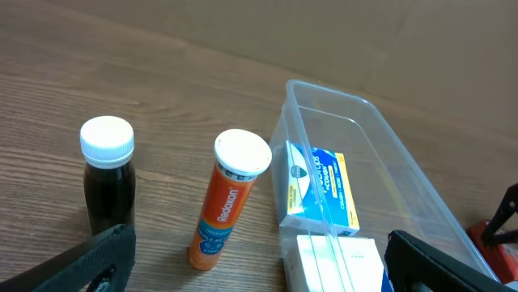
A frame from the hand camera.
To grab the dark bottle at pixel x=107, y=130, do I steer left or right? For the dark bottle at pixel x=107, y=130, it's left.
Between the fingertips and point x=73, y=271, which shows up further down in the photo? Point x=73, y=271 is further down in the photo.
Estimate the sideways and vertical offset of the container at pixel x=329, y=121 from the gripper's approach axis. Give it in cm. It's 9.7 centimetres to the right and 5.7 centimetres down in the gripper's frame.
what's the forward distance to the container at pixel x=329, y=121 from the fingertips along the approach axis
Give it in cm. It's 27.5 centimetres.
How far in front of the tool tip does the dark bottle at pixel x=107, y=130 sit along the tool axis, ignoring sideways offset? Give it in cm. 7.6 centimetres forward.
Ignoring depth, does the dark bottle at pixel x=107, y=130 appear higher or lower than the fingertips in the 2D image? In the 2D image, the dark bottle at pixel x=107, y=130 appears higher than the fingertips.
